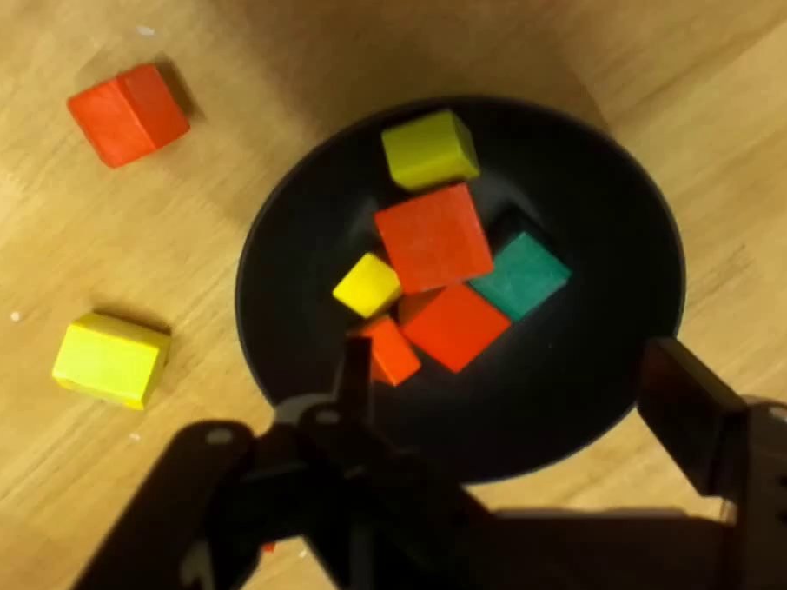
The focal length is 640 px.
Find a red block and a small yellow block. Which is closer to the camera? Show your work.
Red block: pixel (432, 233), depth: about 25.3 cm
Small yellow block: pixel (111, 357), depth: about 29.0 cm
Comparison: 25.3 < 29.0
Closer: red block
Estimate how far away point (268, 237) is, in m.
0.237
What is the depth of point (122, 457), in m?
0.359
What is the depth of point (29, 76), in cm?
25.9
